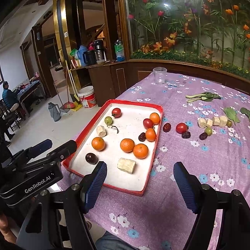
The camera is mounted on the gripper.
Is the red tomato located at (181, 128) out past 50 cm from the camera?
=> no
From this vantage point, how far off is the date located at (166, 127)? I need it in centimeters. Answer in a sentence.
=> The date located at (166, 127) sits 32.7 cm from the camera.
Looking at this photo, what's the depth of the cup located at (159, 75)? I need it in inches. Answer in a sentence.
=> The camera is separated from the cup located at (159, 75) by 22.7 in.
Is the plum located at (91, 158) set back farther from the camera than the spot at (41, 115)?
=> no
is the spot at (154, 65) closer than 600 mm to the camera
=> no
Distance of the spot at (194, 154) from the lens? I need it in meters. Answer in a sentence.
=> The spot at (194, 154) has a depth from the camera of 0.256 m.
